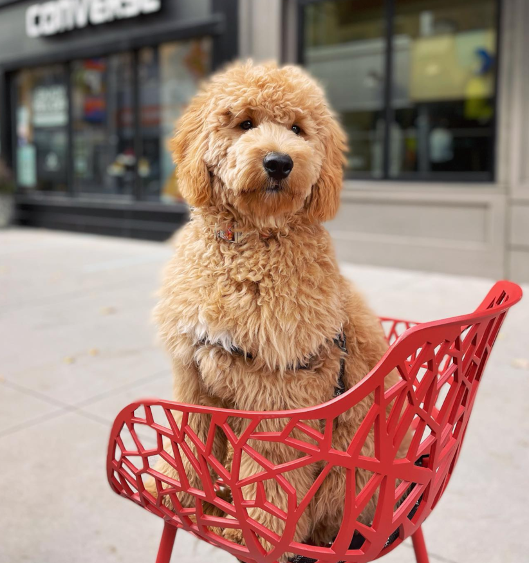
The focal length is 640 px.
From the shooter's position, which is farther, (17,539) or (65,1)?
(65,1)

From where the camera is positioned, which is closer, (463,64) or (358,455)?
(358,455)

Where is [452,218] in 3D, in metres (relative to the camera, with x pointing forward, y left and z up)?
(7.53, -2.20, 0.74)

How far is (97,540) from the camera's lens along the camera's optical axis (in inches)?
97.5

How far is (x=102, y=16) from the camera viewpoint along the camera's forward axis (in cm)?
1102

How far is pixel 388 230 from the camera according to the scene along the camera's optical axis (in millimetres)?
8021

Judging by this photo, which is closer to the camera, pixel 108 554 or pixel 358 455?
pixel 358 455

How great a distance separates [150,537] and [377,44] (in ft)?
24.2

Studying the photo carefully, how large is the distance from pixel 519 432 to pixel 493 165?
468 cm

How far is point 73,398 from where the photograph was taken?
12.7 feet

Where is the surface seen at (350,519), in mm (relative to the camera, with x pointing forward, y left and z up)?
(1248, -168, -465)

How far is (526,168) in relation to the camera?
6987 millimetres

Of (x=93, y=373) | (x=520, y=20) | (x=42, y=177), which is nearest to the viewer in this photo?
(x=93, y=373)

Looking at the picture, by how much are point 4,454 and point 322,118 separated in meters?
2.49

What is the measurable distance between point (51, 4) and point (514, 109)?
28.8 ft

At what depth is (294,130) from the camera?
1452mm

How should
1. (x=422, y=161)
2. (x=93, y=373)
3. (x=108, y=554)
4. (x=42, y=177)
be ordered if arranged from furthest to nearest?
(x=42, y=177)
(x=422, y=161)
(x=93, y=373)
(x=108, y=554)

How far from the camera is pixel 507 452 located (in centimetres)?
313

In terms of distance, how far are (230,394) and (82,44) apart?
11520mm

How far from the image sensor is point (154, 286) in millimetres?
7124

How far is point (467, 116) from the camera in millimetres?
7751

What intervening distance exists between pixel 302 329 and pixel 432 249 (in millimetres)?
6519

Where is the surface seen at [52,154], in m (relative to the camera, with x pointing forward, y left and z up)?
(12.93, 4.22, 2.54)
